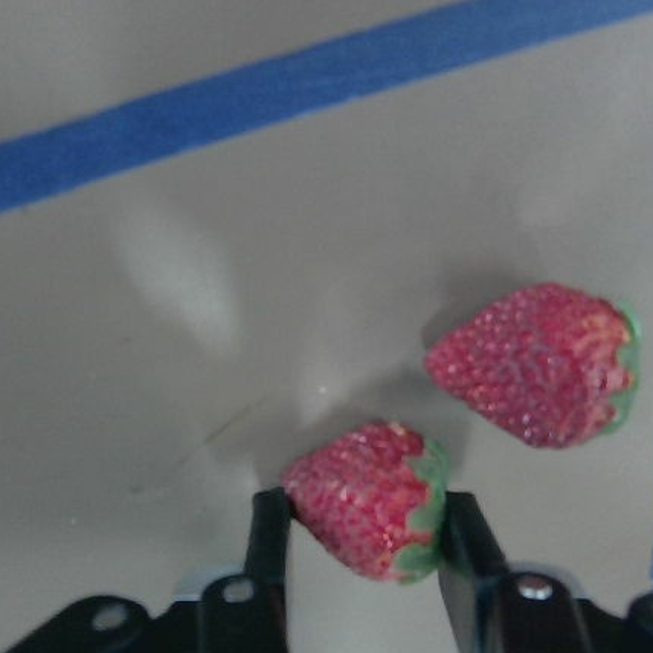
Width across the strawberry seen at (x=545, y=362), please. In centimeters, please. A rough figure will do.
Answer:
3cm
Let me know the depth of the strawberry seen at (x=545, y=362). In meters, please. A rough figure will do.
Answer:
0.12m
